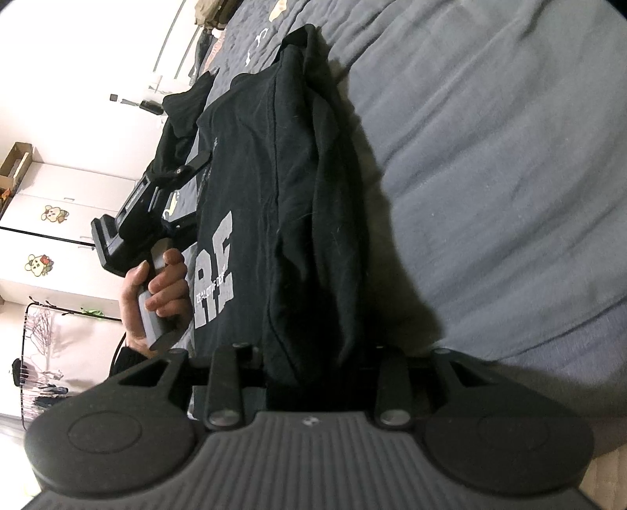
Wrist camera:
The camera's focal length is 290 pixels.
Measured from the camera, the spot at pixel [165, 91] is 161.8 centimeters away.
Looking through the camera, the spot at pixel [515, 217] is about 8.5 centimeters away.
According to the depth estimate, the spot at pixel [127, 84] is 144.8 centimeters from the camera.
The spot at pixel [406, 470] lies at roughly 4.0 centimeters from the camera.
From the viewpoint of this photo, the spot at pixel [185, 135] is 63.2 centimeters away.
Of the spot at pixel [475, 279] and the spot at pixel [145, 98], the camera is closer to the spot at pixel [475, 279].
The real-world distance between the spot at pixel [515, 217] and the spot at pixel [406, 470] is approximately 8.9 centimeters.
